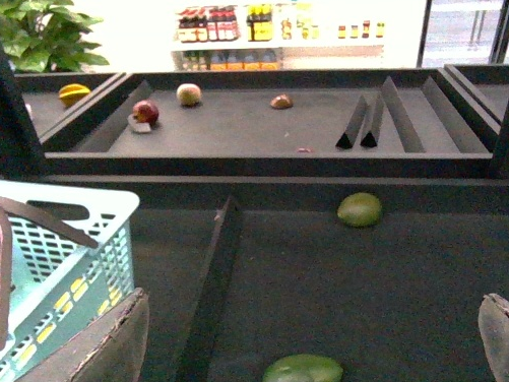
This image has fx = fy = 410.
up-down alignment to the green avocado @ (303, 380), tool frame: down by 35.4 centimeters
